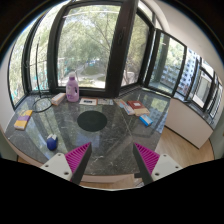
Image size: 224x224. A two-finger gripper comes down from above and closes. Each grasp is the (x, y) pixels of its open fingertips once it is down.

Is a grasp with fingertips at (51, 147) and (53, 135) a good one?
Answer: No

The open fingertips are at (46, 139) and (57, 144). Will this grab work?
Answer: Yes

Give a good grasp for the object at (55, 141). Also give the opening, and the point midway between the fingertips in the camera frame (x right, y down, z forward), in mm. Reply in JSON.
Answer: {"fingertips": [[45, 145], [57, 145]], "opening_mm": 90, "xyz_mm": [-345, 192, 378]}

